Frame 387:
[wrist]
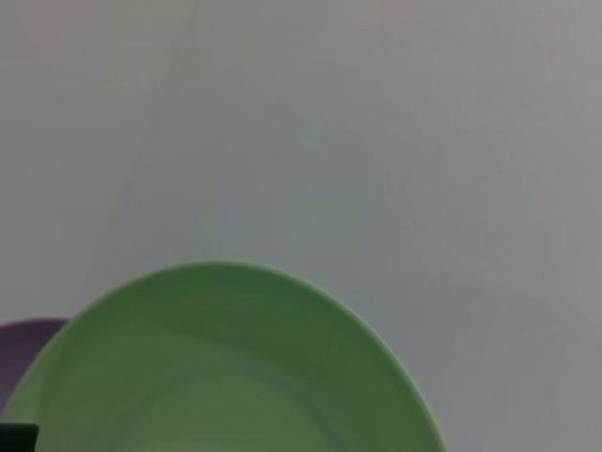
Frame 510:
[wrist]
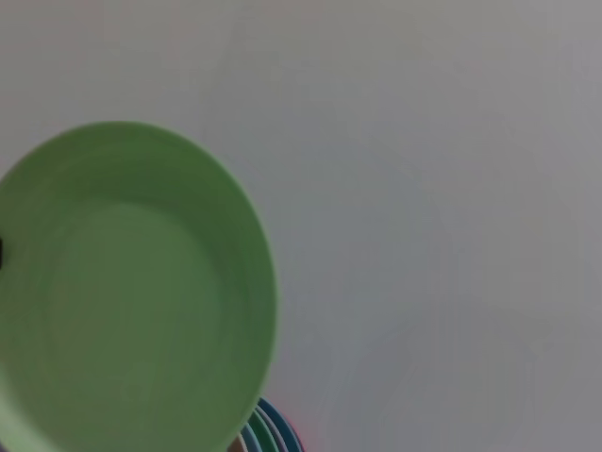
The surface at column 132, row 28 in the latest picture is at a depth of 72.0 cm.
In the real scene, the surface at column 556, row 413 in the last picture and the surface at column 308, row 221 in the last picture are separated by 28.6 cm, point to point.
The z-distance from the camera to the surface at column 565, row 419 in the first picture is 47.0 cm.
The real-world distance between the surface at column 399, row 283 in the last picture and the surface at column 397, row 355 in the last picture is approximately 6.9 cm.
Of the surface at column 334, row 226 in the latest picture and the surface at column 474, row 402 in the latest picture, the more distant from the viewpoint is the surface at column 334, row 226 in the latest picture.
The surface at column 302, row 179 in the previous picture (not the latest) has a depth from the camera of 56.6 cm.
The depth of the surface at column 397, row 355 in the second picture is 53.0 cm.
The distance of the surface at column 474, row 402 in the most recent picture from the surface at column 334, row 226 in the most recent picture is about 21.1 cm.
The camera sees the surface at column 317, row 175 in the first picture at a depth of 56.4 cm.
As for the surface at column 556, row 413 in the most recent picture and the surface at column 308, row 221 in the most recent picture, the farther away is the surface at column 308, row 221 in the most recent picture.
